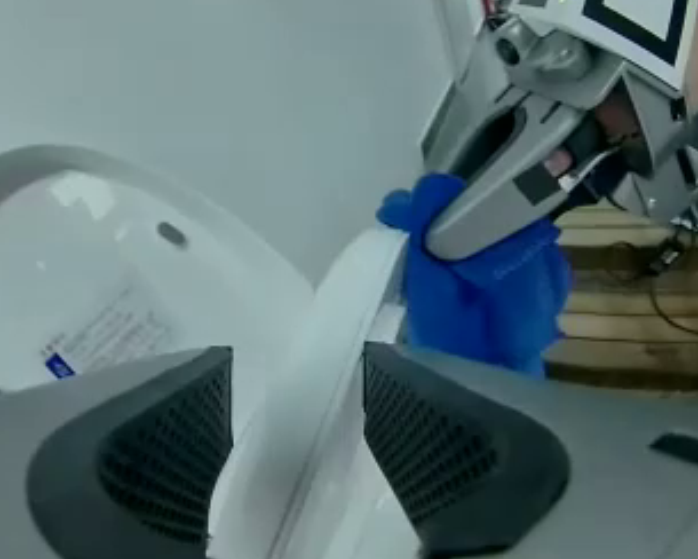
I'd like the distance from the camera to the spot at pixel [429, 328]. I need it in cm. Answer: 21.5cm, roughly.
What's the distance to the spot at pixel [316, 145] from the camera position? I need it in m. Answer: I'd estimate 0.779m.
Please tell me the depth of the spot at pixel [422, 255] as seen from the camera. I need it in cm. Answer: 19.7cm, roughly.
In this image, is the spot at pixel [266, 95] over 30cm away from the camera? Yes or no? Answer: yes
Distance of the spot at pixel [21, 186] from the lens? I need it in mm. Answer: It's about 261mm away.
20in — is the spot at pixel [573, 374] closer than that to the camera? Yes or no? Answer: no
